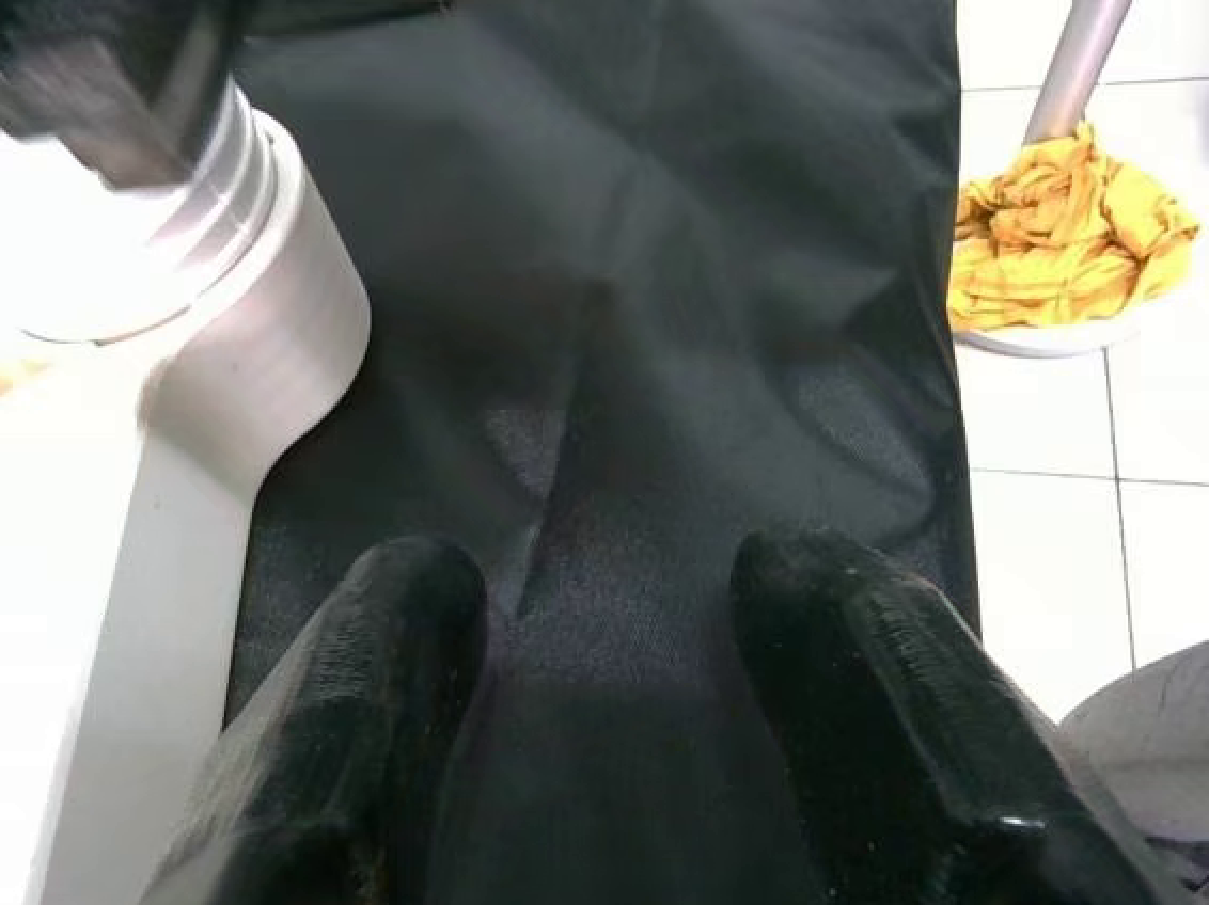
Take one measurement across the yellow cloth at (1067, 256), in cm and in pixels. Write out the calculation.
Real size ≈ 18.4 cm
Edges: (1025, 149), (1091, 316)
Apparent size = √((1091 − 1025)² + (316 − 149)²) = 180 px
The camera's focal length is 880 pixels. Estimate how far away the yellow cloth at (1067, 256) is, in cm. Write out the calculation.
Depth = focal length × real size / apparent size = 880 × 18.4 / 180 = 90.0 cm
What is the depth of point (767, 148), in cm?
16.2
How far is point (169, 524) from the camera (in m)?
0.111
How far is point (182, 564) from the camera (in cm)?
11.3
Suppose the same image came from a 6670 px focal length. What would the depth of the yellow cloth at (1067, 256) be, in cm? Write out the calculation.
Depth = focal length × real size / apparent size = 6670 × 18.4 / 180 = 681.8 cm
